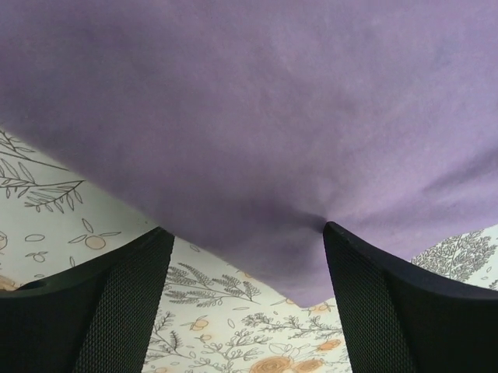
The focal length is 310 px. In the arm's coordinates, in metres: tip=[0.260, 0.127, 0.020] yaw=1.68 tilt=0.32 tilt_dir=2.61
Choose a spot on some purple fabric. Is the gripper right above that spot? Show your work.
Purple fabric: pixel (253, 122)
Spot straight below the gripper: (246, 229)
Offset right in the image ≈ 0.003 m
Offset up in the image ≈ 0.055 m
Image right, in the arm's axes = (cos(yaw), sin(yaw)) = (cos(1.68), sin(1.68)) = (-0.109, 0.994)
Image up, in the arm's axes = (-sin(yaw), cos(yaw)) = (-0.994, -0.109)
Move = offset right · image right + offset up · image up = 0.003 · (-0.109, 0.994) + 0.055 · (-0.994, -0.109) = (-0.055, -0.003) m
Target = tip + move = (0.260, 0.127) + (-0.055, -0.003) = (0.205, 0.124) m
Distance to move = √((-0.055)² + (-0.003)²) = 0.055 m
Lined up (within 0.02 m)? 0.055 ≥ 0.02, so no
